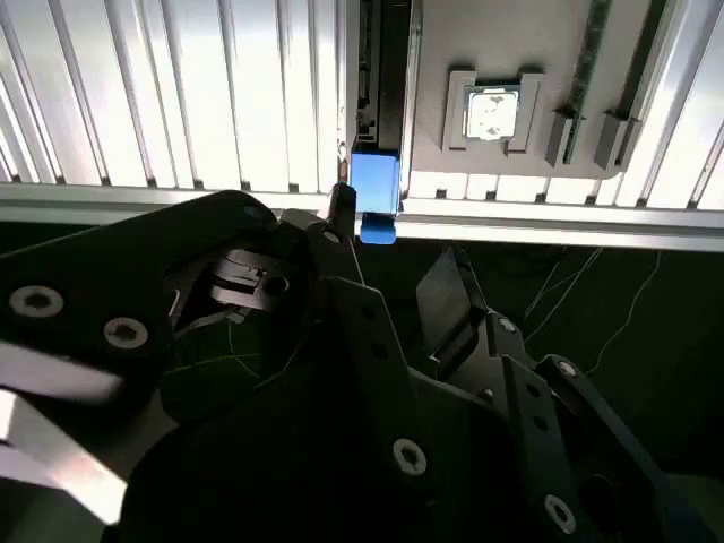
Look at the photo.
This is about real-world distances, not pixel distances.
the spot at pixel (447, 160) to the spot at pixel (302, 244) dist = 24.9 cm
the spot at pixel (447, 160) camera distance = 33.7 cm
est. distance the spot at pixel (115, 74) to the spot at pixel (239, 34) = 9.9 cm
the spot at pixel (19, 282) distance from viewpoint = 6.4 cm
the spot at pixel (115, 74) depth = 32.6 cm
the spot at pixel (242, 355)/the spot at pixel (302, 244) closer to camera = The spot at pixel (302, 244)
